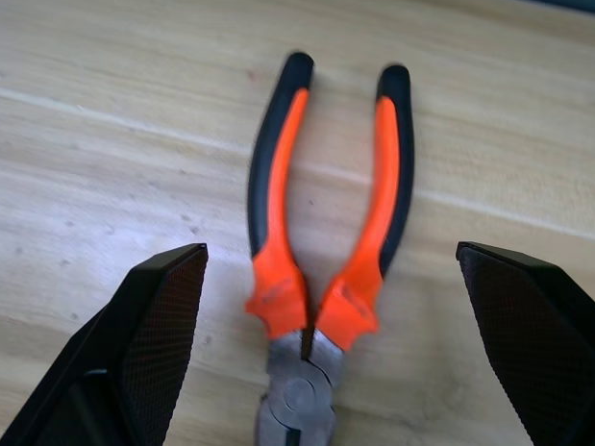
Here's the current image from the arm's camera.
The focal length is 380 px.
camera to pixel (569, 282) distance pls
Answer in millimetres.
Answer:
72
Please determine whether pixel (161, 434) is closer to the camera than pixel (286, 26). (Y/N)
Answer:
Y.
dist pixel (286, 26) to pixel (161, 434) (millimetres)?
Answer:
164
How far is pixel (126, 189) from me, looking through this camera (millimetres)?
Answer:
151
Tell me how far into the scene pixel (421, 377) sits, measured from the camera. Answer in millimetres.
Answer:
138
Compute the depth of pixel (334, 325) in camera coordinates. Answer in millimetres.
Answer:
120
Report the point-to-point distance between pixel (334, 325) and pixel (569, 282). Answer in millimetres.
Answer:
66
